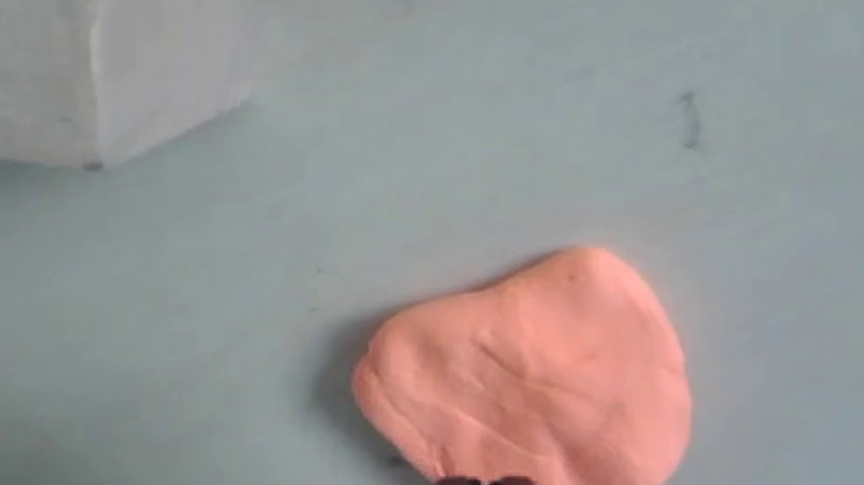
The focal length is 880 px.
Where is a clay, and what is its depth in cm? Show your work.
Location: (546, 377)
Endpoints: (400, 450), (679, 347)
Apparent span = √((679 − 400)² + (450 − 347)²) = 297 px
Actual span ≈ 5.9 cm
Distance = focal length × actual span / apparent span = 880 × 5.9 / 297 = 17.5 cm
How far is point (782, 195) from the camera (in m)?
0.16
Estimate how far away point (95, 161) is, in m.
0.11
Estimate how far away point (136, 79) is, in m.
0.11
